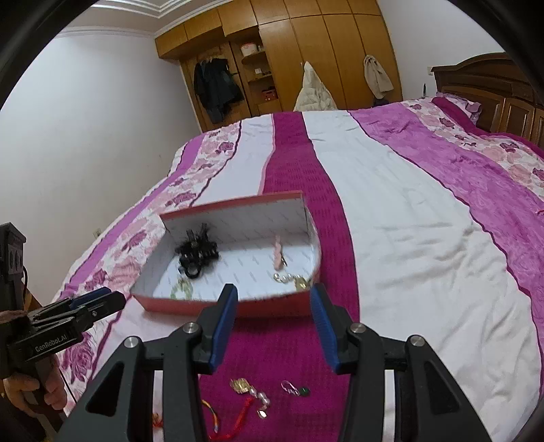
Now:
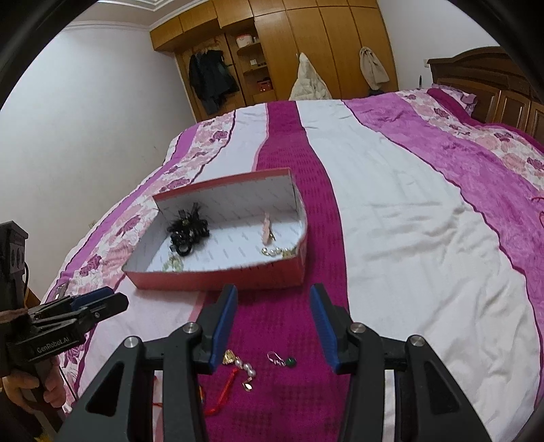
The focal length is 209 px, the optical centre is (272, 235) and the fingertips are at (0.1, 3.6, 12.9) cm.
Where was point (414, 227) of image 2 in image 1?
[425, 251]
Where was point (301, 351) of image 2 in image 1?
[314, 380]
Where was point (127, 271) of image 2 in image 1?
[135, 294]
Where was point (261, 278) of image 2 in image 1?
[275, 308]
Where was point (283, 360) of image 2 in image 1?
[297, 390]
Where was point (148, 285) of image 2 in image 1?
[156, 309]
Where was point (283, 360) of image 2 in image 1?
[296, 389]
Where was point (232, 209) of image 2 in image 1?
[241, 230]
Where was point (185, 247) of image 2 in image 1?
[194, 270]
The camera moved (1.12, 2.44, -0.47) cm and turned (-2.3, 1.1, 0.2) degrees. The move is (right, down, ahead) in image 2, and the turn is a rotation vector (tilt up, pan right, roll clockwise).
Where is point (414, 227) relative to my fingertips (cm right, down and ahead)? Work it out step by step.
In image 1: (425, 251)
Lens distortion: too large to triangulate
Depth by eye ≈ 25.3 cm
Right of the camera ≈ 20.8 cm
Down from the camera ≈ -1.3 cm
Offset = (right, down, depth) - fingertips = (20.8, -1.3, 25.3) - (0.1, 3.6, 12.9) = (20.7, -4.9, 12.4) cm
Between the fingers? no
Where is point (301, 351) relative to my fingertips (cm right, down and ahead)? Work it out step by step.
In image 1: (314, 380)
Lens distortion: too large to triangulate
Depth by eye ≈ 17.7 cm
Right of the camera ≈ 2.8 cm
Down from the camera ≈ 11.1 cm
Offset = (right, down, depth) - fingertips = (2.8, 11.1, 17.7) - (0.1, 3.6, 12.9) = (2.7, 7.5, 4.8) cm
Between the fingers? no
